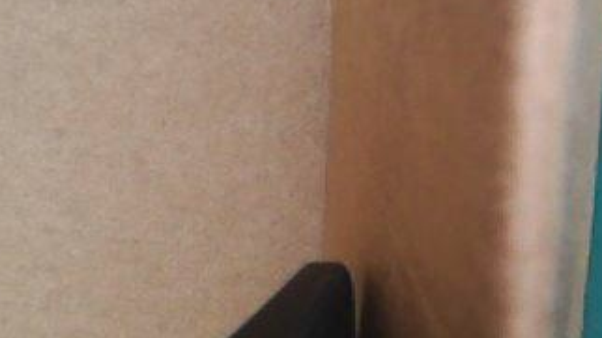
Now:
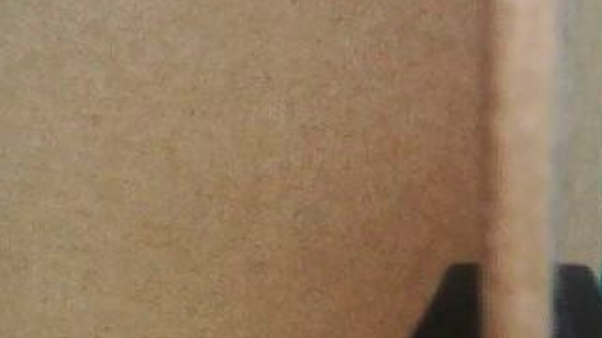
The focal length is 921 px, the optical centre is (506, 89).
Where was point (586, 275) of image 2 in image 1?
on the gripper
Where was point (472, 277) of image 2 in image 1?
on the gripper
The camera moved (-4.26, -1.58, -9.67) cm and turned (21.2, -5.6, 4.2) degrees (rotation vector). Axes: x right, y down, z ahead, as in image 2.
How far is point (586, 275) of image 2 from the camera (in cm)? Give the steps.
Same point in image 1: it moves with the camera, so can't triangulate
Depth ≈ 11.5 cm
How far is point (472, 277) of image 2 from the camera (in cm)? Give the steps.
Same point in image 1: it moves with the camera, so can't triangulate
Depth ≈ 11.3 cm
